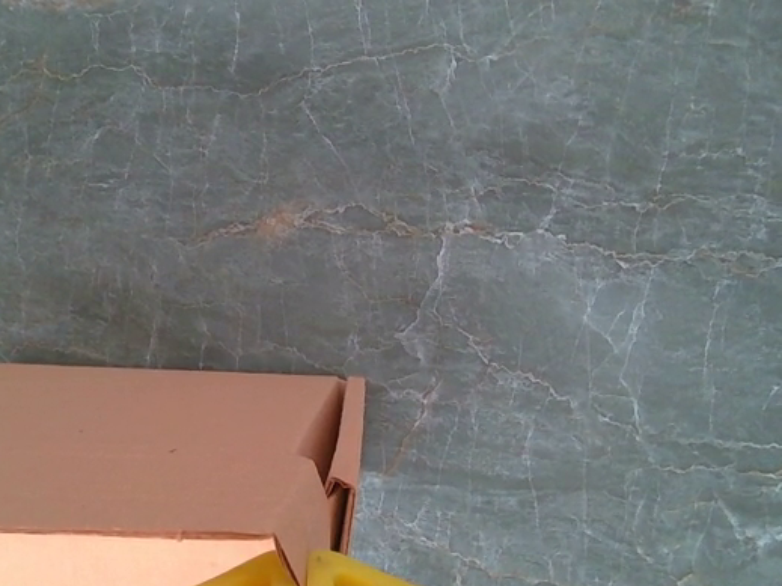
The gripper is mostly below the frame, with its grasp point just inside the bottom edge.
The left/right gap between the gripper fingers and the box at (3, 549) measures 57 mm to the left.
From the viewpoint of this photo, the box is 110 mm away.
